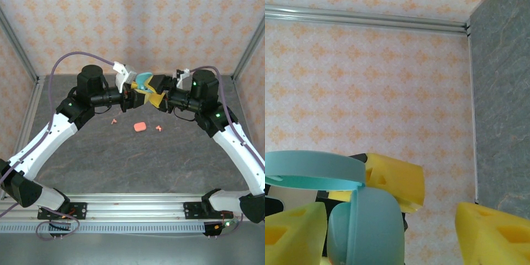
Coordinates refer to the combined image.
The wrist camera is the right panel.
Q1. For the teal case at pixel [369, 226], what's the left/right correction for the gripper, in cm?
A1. 0.7 cm left

